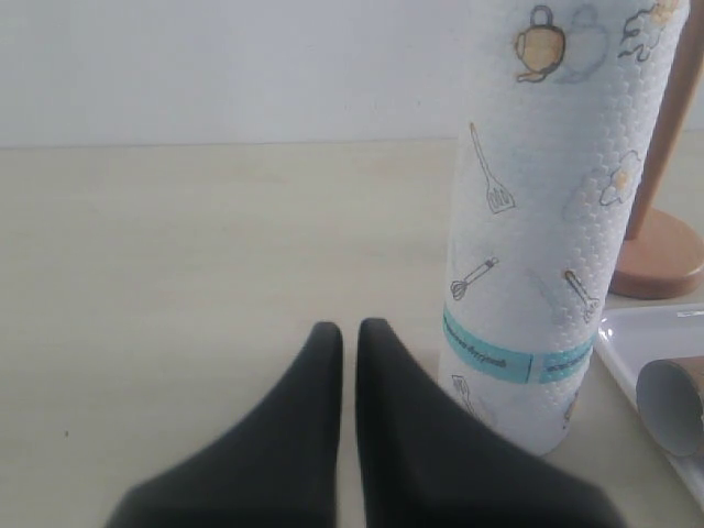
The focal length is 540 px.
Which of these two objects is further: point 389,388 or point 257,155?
point 257,155

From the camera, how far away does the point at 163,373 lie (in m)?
0.35

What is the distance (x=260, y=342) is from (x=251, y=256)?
10.7 centimetres

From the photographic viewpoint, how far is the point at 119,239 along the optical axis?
1.596 feet

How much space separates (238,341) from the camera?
379 mm

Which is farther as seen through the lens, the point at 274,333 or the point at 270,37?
the point at 270,37

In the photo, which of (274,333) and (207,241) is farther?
(207,241)

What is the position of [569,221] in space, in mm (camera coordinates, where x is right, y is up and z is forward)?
(89, 7, 220)

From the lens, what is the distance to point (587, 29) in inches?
7.19

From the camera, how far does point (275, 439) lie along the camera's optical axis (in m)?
0.07

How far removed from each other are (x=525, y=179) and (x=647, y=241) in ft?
0.95

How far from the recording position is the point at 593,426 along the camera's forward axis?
1.053 ft

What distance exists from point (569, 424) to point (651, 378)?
0.168 ft

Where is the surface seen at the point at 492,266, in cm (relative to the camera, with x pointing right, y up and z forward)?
(6.4, -1.2, 24.4)

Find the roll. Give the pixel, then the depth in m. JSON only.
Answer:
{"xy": [551, 243], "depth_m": 0.227}

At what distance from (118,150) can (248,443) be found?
648mm

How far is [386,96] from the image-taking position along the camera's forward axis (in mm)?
642

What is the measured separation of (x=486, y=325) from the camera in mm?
261
